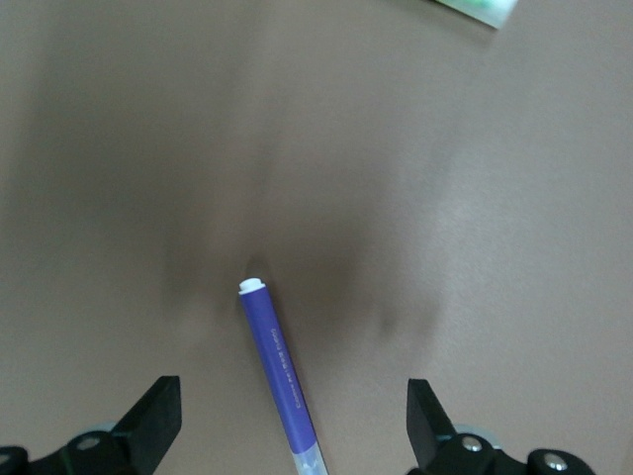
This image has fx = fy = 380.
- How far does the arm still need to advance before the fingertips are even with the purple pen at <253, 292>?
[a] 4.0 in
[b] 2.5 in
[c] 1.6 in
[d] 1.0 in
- [c]
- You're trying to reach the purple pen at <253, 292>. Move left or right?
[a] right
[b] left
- [b]
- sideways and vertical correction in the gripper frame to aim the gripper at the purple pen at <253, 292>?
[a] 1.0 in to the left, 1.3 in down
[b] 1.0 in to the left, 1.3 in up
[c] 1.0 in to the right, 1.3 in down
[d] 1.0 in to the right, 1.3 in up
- [b]
